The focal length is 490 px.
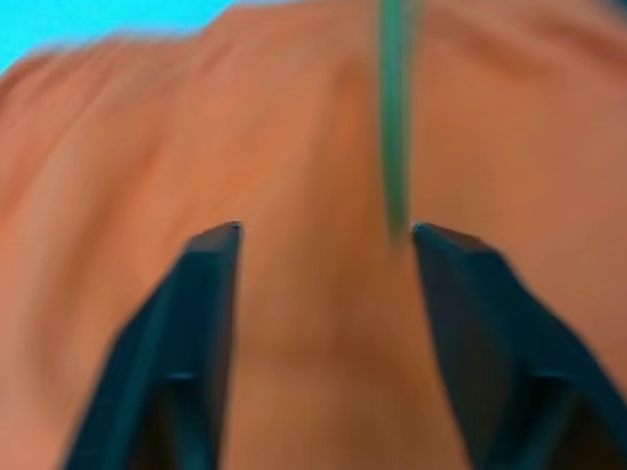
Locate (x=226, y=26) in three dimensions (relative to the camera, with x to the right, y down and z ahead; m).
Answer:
(-0.048, -0.116, 0.263)

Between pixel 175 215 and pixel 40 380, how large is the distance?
0.285 ft

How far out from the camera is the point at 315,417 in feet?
0.565

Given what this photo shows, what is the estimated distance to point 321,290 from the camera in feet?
0.642

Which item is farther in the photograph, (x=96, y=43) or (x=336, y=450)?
(x=96, y=43)

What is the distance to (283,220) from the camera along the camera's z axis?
0.208m

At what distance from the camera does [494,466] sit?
0.076 m

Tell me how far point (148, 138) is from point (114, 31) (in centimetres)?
12.0

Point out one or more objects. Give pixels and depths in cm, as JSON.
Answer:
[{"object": "shorts", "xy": [294, 163], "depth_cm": 21.7}]

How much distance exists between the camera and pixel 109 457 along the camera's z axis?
6.1cm

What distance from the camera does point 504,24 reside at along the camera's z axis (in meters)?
0.238

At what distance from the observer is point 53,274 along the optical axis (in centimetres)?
20.9

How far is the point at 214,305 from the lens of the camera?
0.239ft

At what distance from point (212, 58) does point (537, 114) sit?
16.1 cm

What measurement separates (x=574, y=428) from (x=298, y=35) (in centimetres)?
22.9

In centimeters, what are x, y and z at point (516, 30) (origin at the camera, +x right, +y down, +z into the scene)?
(9.7, -9.8, 23.5)

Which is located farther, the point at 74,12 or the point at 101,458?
the point at 74,12

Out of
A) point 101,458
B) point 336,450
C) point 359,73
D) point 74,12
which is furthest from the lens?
point 74,12
